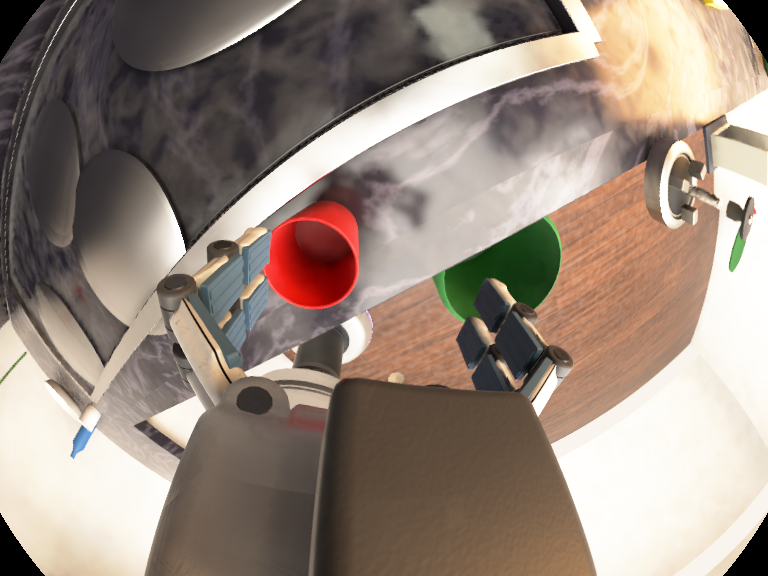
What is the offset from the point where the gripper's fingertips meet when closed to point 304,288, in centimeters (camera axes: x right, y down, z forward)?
(-6.0, -0.1, 6.7)

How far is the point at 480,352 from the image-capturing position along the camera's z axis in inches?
5.48

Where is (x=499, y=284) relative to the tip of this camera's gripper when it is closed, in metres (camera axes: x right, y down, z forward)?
(0.070, -0.003, -0.010)

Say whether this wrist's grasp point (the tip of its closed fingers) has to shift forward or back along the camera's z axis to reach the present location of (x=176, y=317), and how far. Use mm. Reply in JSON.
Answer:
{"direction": "back", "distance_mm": 84}

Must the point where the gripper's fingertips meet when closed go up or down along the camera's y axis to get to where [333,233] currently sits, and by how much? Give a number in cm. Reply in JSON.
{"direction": "up", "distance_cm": 5.3}

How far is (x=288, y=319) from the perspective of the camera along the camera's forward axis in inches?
11.98

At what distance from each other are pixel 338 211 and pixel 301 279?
0.217ft

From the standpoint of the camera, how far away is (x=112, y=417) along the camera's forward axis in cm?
52.0

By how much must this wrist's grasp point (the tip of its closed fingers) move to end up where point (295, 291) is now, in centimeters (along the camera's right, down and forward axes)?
(-6.6, 0.1, 5.9)

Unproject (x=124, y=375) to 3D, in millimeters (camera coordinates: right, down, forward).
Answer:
(-588, 198, 380)

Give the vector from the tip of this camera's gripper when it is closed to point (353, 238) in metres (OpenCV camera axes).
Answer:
(-0.016, -0.037, 0.041)

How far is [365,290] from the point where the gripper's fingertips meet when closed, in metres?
0.14

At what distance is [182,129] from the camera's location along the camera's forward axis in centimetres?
16.8

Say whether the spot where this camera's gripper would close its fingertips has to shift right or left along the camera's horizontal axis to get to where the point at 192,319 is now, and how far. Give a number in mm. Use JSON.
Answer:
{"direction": "left", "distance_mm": 48}

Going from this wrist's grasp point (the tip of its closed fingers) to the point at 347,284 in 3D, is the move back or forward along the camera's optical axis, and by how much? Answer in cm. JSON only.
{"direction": "forward", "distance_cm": 5.4}

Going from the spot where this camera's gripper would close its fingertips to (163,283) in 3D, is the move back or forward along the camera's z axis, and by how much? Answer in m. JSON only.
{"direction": "back", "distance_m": 0.082}

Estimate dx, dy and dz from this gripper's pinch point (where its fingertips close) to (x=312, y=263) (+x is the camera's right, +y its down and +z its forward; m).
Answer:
(-0.063, -0.025, 0.102)

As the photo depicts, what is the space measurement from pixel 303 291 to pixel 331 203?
0.08 meters

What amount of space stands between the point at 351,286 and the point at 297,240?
3.64 inches

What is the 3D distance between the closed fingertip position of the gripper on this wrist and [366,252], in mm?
122
